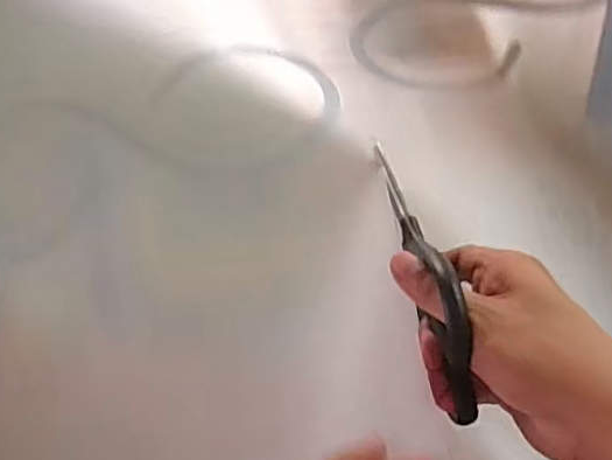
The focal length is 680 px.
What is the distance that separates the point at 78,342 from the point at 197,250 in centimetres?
9.4

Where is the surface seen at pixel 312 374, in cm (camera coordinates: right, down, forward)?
(0.4, 8.0, 37.4)

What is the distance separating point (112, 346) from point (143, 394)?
0.130 ft

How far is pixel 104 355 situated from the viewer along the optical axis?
42.9cm

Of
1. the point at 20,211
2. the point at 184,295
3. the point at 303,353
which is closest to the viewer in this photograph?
the point at 303,353

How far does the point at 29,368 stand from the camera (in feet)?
1.41

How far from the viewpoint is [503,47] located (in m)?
0.53

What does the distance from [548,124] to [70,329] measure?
0.36 meters

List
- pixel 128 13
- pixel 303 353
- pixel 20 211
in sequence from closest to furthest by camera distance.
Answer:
pixel 303 353
pixel 20 211
pixel 128 13

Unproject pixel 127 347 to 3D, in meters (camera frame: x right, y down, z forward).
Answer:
(-0.112, 0.073, 0.428)

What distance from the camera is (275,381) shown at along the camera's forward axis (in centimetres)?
38.4

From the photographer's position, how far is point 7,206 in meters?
0.48

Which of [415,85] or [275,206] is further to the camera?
[415,85]

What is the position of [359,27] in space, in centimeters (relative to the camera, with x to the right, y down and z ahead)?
(4.4, -16.5, 55.2)

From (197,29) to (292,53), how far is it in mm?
89

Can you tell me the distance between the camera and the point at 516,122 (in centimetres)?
48.6

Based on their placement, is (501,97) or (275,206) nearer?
(275,206)

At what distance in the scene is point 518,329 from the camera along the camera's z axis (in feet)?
0.92

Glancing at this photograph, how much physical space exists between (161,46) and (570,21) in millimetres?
312

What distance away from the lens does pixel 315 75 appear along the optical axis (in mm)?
508

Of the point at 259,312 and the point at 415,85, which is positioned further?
the point at 415,85

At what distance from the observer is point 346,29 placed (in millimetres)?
550

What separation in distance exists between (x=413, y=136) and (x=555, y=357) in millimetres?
221
